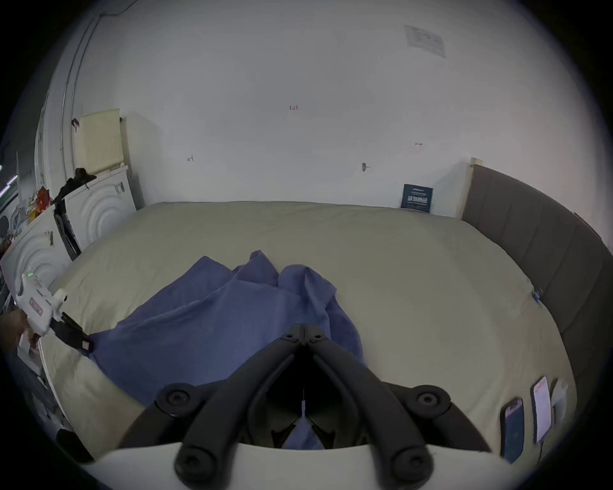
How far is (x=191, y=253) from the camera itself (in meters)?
0.479

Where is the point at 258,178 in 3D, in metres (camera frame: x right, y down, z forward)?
(-0.250, -0.350, 0.886)

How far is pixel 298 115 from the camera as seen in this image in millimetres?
701

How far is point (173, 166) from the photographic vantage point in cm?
88.5

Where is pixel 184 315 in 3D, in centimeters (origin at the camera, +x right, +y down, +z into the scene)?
(-22.6, 13.0, 26.9)

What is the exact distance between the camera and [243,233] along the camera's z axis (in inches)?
22.98

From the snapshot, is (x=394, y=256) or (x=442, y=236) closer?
(x=394, y=256)

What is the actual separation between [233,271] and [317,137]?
0.696 m

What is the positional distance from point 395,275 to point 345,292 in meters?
0.141

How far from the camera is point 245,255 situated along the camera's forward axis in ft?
1.574

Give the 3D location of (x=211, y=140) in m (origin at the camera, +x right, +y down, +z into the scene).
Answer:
(-0.514, -0.567, 0.792)

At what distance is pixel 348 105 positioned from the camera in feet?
2.130

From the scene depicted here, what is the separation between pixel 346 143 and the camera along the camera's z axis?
0.748 m

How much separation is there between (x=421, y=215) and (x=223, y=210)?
3.110ft

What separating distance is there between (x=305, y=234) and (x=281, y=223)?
0.126 m

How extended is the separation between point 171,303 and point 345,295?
0.371m

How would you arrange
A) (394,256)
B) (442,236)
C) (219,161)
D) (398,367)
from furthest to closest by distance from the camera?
(219,161) → (442,236) → (394,256) → (398,367)

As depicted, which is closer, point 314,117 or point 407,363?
point 407,363

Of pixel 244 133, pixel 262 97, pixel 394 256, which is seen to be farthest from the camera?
pixel 244 133

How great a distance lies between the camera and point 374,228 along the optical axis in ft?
2.025

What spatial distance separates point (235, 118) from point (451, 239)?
1107 millimetres

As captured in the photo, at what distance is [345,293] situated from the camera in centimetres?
36.1

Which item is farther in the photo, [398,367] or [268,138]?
[268,138]
